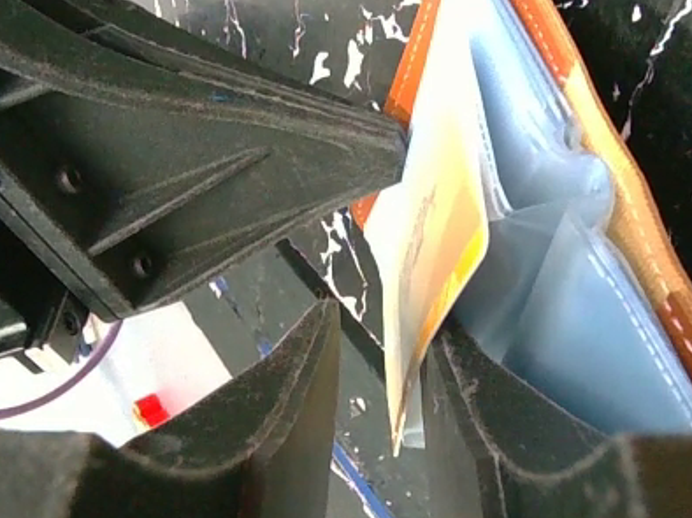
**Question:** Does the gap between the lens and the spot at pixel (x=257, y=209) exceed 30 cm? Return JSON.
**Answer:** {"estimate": false}

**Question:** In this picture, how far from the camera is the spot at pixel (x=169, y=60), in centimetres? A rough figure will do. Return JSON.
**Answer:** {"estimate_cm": 16}

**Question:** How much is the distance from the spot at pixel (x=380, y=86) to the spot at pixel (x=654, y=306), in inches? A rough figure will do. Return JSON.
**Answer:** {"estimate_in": 4}

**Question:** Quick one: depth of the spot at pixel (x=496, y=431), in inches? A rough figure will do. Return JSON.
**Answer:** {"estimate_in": 3}

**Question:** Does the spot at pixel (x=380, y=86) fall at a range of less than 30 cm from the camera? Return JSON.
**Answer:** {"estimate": true}

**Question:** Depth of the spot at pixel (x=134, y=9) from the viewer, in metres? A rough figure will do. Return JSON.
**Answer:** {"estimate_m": 0.16}

